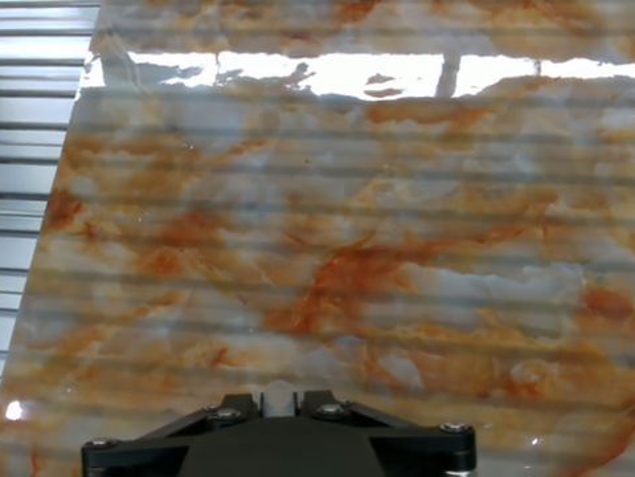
depth of the point at column 32, row 314: 22.0 inches
the point at column 249, row 266 distance from lens: 21.9 inches
sensor-to-point at column 516, row 86 distance: 23.4 inches
the point at column 58, row 247 z-depth: 22.8 inches
depth to the point at column 553, row 300: 20.5 inches
lens-to-point at column 409, row 111 distance: 23.5 inches
